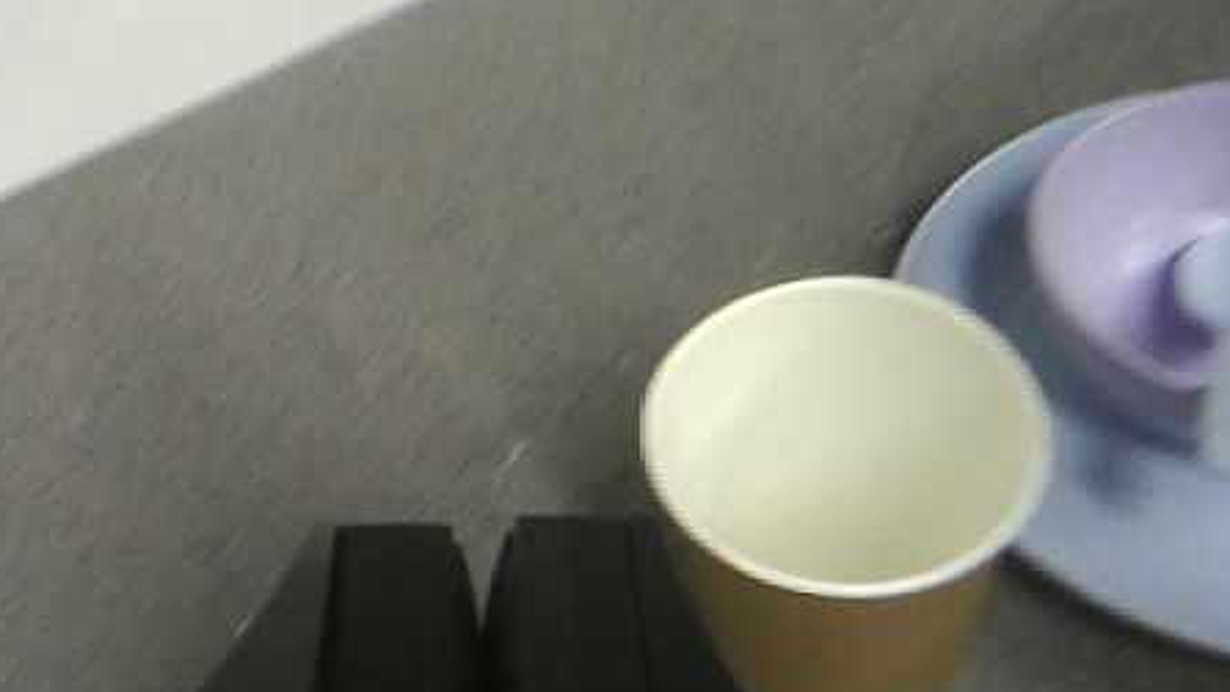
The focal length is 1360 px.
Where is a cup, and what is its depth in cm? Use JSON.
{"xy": [845, 497], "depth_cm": 36.0}
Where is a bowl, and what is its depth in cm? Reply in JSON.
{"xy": [1121, 219], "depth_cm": 47.5}
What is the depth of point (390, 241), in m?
0.57
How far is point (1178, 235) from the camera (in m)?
0.48
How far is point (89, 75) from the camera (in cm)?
62.2
